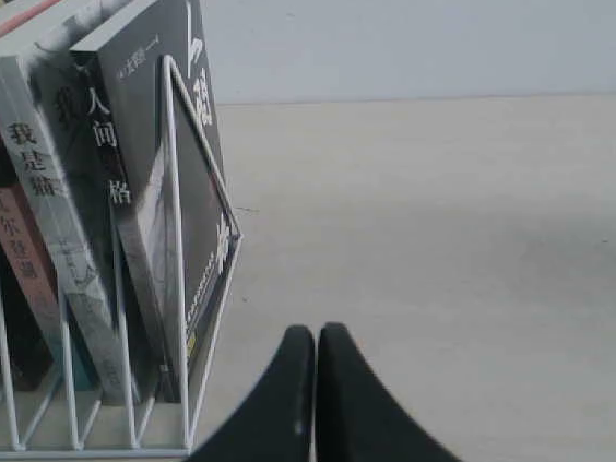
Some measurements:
### The surface at (x=316, y=226) — depth?
Around 18.0 inches.

### Quick sanity check: the surface at (x=401, y=433) more than 4 inches out from the camera?
No.

### What's the z-distance of the surface at (x=129, y=26) from the camera?
Around 9.8 inches.

### Which is the more distant of the surface at (x=601, y=40) and the surface at (x=557, y=213)?
The surface at (x=601, y=40).

### Which of the surface at (x=501, y=215) and the surface at (x=554, y=382) is at the front, depth-wise?
The surface at (x=554, y=382).

### How far apart are the surface at (x=401, y=433) and the surface at (x=601, y=40) in real space, point to point?
Around 25.7 inches.

### How far is the surface at (x=554, y=382) to the surface at (x=129, y=26)?
Around 11.6 inches.

